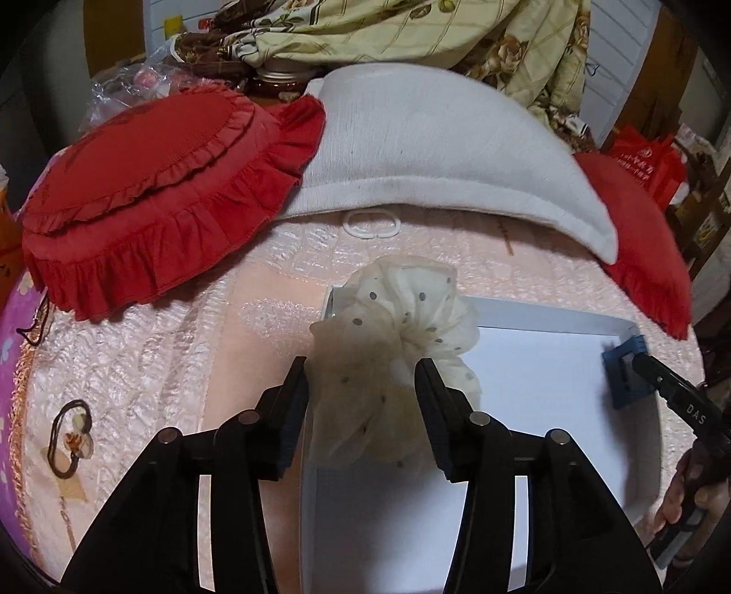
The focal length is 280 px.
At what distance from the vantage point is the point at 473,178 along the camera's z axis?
0.213 meters

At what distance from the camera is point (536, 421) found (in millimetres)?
170

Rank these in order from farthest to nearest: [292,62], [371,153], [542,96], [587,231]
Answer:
[542,96] → [292,62] → [587,231] → [371,153]

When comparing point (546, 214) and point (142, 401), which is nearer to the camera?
point (142, 401)

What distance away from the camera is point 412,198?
0.218 meters

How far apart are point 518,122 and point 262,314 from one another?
30.7 centimetres

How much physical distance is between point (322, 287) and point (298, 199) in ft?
0.235

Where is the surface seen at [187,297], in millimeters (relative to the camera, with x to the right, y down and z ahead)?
(-131, -2, 183)

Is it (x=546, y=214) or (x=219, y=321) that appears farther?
(x=546, y=214)

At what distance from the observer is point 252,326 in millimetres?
174

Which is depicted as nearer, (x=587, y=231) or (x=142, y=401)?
(x=142, y=401)

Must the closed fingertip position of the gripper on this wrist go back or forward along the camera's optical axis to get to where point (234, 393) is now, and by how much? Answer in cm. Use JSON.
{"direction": "forward", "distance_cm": 2.3}

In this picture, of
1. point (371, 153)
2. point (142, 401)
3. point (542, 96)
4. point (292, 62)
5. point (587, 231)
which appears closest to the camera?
point (142, 401)

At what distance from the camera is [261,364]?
6.53 inches

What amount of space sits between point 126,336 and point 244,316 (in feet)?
0.353

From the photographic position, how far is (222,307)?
0.569 feet

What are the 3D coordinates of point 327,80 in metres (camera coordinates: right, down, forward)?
(-0.043, -0.276, 0.275)

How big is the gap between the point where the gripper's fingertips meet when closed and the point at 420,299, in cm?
5.1

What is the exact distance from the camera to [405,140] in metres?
0.204

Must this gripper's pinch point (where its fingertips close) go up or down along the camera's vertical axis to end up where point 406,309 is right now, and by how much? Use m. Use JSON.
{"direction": "up", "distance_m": 0.029}

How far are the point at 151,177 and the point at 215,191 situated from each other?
5.4 centimetres

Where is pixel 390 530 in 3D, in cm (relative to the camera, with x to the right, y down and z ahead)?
(1.7, 13.8, 12.6)

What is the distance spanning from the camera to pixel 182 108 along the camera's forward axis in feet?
0.614

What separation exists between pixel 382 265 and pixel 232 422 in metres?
0.112

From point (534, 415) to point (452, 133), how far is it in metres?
0.241

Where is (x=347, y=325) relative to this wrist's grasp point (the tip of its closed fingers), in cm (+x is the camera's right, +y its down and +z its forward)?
(-0.6, -2.3, 0.0)

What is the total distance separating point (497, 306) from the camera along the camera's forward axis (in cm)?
18.9
